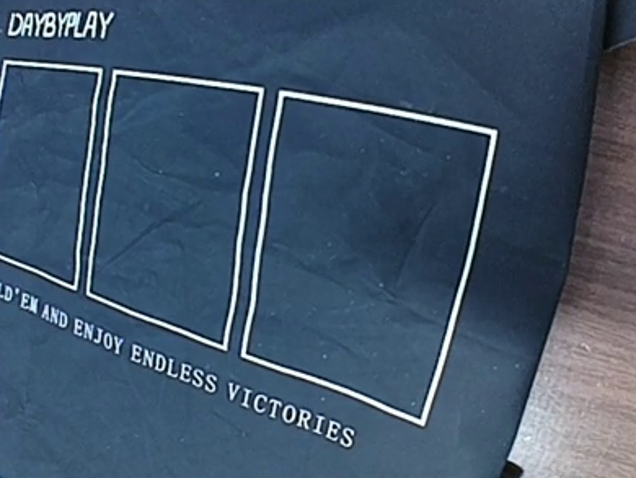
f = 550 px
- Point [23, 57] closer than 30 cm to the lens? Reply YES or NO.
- YES
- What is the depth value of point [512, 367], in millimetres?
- The depth is 159 mm.
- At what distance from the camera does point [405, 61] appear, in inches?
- 6.3 in or so.
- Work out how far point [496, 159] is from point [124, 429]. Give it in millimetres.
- Roughly 184 mm in a straight line.
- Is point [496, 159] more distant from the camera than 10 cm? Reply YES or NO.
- YES
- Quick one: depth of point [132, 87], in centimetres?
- 20.1 cm.
